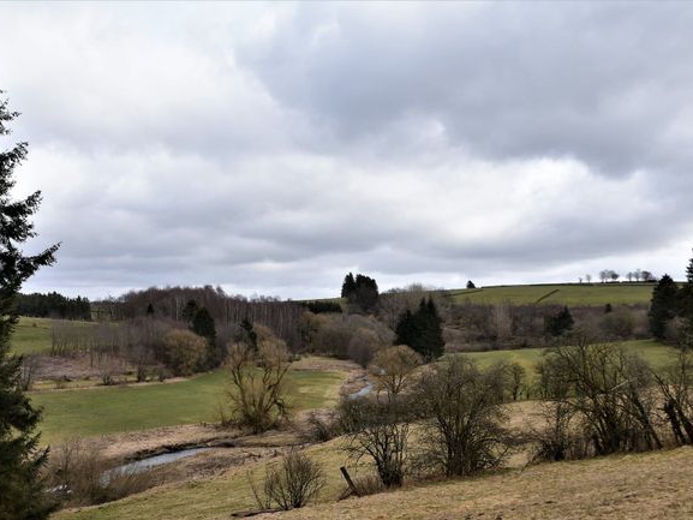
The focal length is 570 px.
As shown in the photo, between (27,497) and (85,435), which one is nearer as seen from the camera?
(27,497)

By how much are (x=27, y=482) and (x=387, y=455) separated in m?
12.9

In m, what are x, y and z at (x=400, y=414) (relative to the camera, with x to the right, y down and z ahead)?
(2.35, 6.82, 25.39)

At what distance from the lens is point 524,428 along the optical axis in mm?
31975

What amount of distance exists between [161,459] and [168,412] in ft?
55.6

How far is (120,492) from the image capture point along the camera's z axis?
1130 inches

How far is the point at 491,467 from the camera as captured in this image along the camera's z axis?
76.0 feet

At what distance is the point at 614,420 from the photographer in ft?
77.6

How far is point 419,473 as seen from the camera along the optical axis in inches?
924

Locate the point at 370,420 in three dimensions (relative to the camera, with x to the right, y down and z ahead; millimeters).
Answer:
(971, 6679, 23869)

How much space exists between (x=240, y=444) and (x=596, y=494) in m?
35.0

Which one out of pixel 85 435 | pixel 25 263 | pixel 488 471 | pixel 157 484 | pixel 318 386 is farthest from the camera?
pixel 318 386

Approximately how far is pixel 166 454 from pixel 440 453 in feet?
94.7

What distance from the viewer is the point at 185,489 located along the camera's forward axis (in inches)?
1130

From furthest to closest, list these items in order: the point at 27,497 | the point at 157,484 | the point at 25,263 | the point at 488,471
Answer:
the point at 157,484, the point at 488,471, the point at 25,263, the point at 27,497

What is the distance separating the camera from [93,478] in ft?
93.7

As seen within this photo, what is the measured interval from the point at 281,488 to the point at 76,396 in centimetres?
5191

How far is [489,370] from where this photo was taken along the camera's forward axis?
38612mm

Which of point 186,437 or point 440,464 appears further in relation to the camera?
point 186,437

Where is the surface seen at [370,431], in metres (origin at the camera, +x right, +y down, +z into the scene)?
(0.93, 6.82, 22.85)

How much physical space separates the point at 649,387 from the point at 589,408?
9.18ft

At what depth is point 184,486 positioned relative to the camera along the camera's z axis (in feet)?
96.6

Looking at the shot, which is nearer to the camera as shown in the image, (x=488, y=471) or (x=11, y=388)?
(x=11, y=388)
